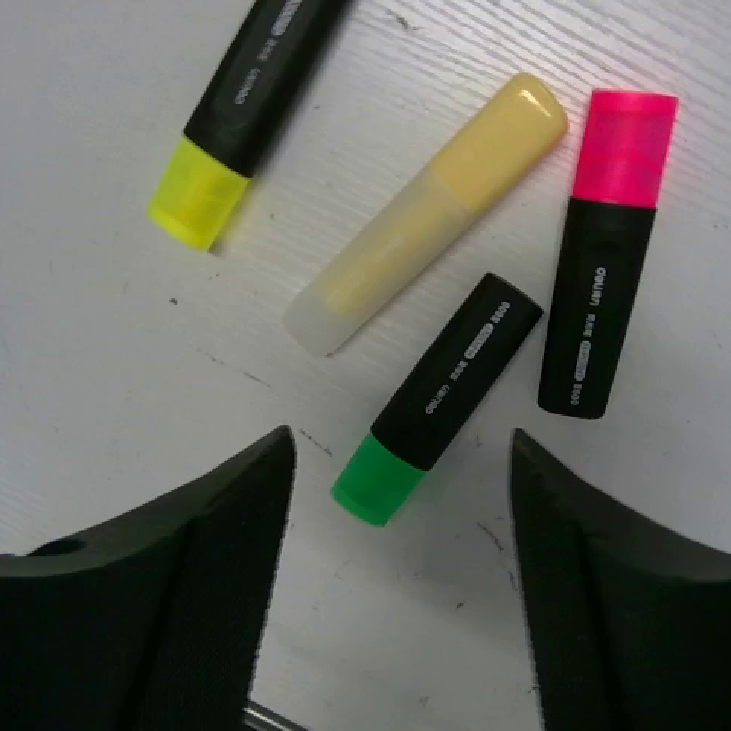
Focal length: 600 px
Q: How long is the pink-capped marker seen at x=612, y=204 please? Answer in a sentence.
A: Along its longest axis, the pink-capped marker seen at x=612, y=204 measures 10.2 cm.
Q: What is the depth value of the pink-capped marker seen at x=612, y=204? Answer in a sentence.
A: Measured from the camera, the pink-capped marker seen at x=612, y=204 is 18.2 cm away.
Q: What's the pink-capped marker seen at x=612, y=204's width? Answer in a sentence.
A: The real width of the pink-capped marker seen at x=612, y=204 is roughly 2.6 cm.
